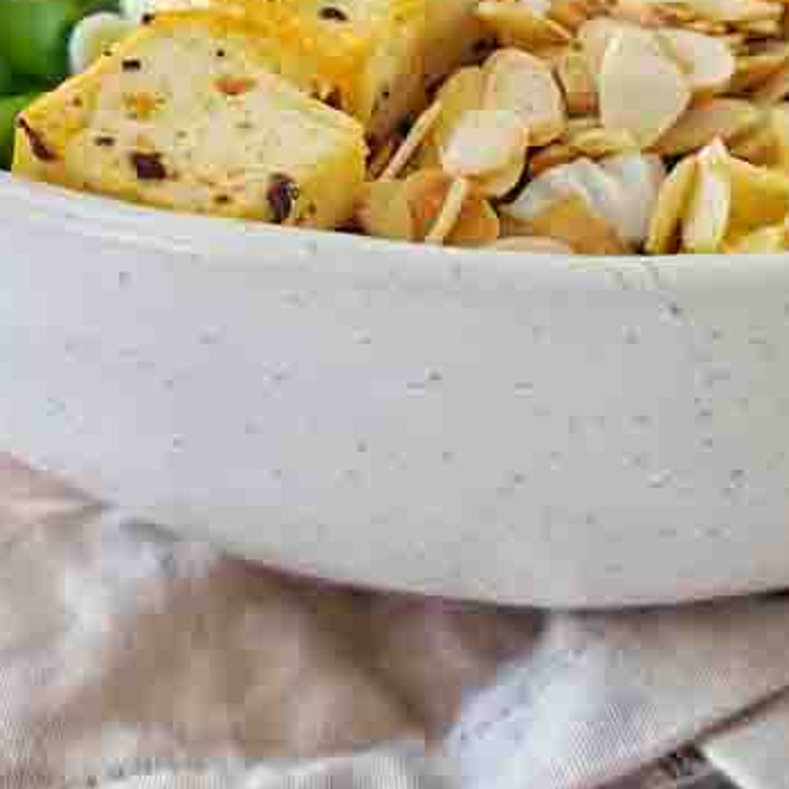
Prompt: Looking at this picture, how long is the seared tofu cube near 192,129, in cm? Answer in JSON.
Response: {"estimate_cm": 4.3}

